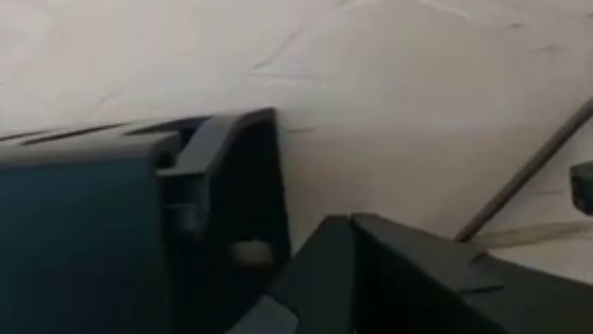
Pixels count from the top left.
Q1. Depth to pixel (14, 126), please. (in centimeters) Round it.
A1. 12 centimeters.

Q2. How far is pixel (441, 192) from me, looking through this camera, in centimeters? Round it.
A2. 10 centimeters.

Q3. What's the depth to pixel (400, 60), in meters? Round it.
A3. 0.10 meters.

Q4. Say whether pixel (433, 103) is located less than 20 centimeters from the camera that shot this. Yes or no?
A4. Yes.

